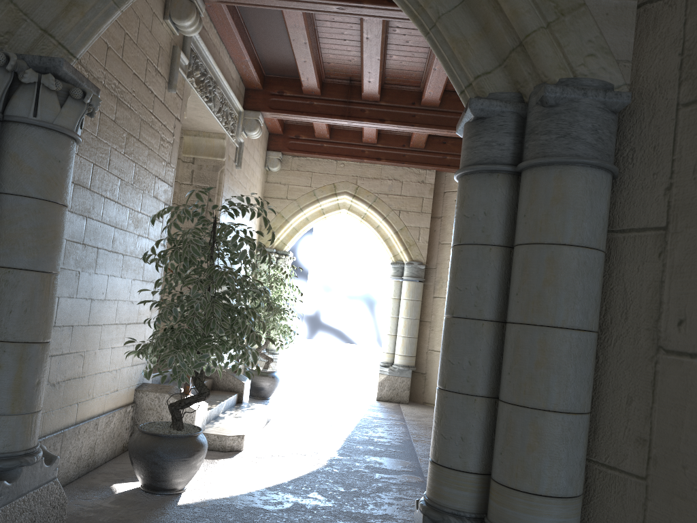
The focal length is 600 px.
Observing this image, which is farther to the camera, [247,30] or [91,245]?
[247,30]

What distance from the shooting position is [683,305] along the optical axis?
158 cm

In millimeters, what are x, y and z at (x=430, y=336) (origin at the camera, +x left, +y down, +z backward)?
(-1037, 587, -7622)

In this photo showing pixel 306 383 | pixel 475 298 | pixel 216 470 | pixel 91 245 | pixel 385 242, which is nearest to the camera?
pixel 475 298

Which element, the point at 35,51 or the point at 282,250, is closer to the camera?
the point at 35,51

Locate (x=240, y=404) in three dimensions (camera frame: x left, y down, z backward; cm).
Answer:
(97, 103, -542)

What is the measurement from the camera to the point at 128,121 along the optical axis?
11.1 ft

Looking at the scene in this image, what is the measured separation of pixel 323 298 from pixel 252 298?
5.95 m

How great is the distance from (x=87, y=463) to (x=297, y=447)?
1610 mm

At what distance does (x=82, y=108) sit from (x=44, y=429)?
1594mm

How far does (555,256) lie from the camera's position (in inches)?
66.5

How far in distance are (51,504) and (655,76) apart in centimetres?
241

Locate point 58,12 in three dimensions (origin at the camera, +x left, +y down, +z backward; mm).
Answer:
(941, -898, -1955)

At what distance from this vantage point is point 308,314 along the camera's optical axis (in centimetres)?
942

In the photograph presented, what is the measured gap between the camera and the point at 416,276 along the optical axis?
24.6 ft

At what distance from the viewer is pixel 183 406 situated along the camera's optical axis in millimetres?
3203

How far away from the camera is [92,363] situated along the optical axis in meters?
3.27

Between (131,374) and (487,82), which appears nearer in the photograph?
(487,82)

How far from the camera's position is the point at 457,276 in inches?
75.3

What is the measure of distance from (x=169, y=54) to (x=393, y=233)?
4.13 meters

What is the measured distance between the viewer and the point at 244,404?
17.9 ft

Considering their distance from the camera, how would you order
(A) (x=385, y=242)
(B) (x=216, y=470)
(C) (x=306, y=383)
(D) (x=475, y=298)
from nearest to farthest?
1. (D) (x=475, y=298)
2. (B) (x=216, y=470)
3. (A) (x=385, y=242)
4. (C) (x=306, y=383)

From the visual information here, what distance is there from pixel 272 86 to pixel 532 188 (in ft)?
15.7
